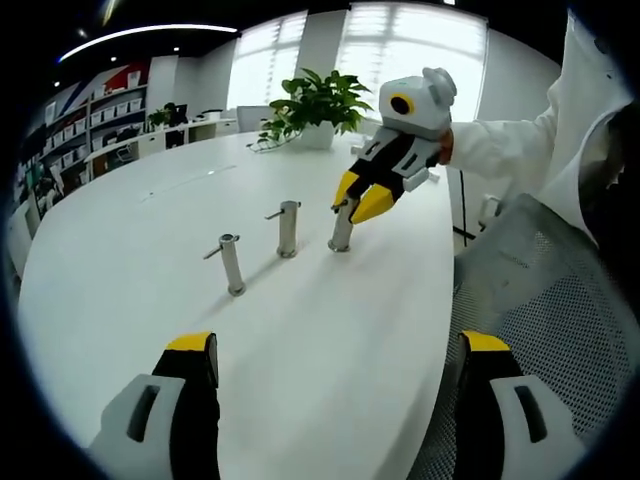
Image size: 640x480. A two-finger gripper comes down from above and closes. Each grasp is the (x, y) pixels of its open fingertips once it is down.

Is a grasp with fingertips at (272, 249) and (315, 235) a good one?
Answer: No

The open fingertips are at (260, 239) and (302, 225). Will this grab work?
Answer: Yes

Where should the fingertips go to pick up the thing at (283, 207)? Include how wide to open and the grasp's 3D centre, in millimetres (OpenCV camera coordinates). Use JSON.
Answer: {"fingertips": [[264, 228], [309, 231]], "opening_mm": 51, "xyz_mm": [-52, -16, 234]}

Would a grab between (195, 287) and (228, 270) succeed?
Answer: No

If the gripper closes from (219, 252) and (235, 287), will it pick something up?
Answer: Yes

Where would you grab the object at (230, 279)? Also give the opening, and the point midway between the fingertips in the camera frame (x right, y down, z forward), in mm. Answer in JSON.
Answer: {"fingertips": [[187, 281], [264, 256]], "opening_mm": 78, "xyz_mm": [-96, 22, 172]}

